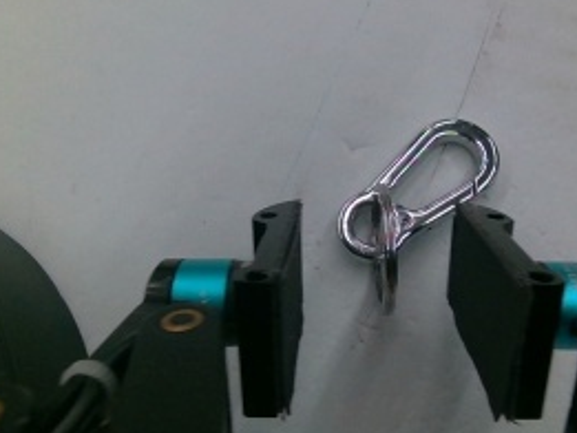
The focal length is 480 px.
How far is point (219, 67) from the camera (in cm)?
14.3
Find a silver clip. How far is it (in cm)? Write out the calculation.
Pixel: (399, 222)
Opposite edges: (368, 257), (470, 124)
Apparent size = √((470 - 368)² + (257 - 124)²) = 168 px
Actual size ≈ 4.6 cm
Depth = focal length · actual size / apparent size = 480 · 4.6 / 168 = 13.1 cm
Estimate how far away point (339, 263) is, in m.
0.125
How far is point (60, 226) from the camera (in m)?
0.132
